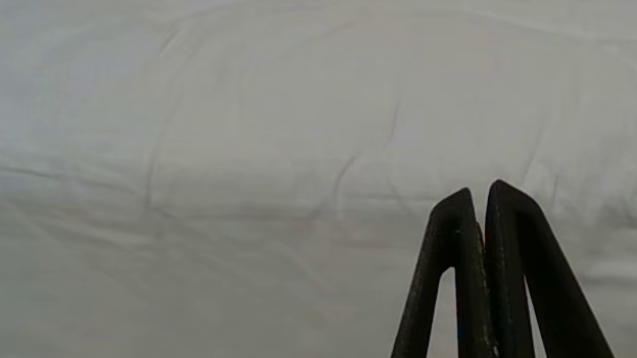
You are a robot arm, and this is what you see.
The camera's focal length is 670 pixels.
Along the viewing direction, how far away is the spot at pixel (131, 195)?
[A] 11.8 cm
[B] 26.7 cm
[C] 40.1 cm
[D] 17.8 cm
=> C
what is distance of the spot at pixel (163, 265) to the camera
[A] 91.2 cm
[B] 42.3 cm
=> B
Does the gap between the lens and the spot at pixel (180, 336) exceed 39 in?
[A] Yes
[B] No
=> B
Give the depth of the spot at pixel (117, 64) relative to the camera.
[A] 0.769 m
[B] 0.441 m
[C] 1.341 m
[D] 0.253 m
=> B
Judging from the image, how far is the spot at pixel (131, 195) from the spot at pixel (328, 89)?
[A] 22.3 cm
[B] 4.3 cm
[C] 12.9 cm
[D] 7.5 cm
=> C
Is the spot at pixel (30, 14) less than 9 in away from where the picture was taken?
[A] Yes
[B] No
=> B
